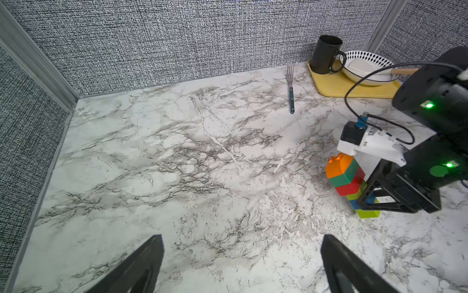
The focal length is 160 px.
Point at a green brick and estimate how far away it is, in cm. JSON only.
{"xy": [340, 180], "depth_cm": 28.3}
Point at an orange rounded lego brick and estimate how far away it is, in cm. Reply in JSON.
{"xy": [340, 162], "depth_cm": 28.2}
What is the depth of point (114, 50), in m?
0.448
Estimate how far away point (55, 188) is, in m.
0.330
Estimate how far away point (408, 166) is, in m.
0.225
